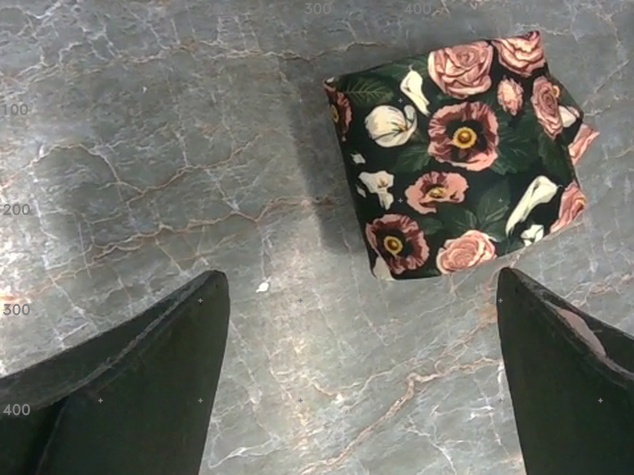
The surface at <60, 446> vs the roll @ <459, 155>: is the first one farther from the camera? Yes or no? No
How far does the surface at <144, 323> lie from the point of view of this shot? 11 centimetres
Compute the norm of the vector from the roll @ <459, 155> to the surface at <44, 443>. 14 centimetres
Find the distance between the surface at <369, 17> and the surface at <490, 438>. 20 centimetres
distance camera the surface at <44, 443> 7 centimetres
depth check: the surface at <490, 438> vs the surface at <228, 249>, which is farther The surface at <490, 438>
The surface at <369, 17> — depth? 22 centimetres
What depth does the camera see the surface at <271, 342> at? 22 centimetres
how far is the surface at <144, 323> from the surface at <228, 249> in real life 10 centimetres
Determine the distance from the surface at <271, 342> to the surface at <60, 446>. 15 centimetres
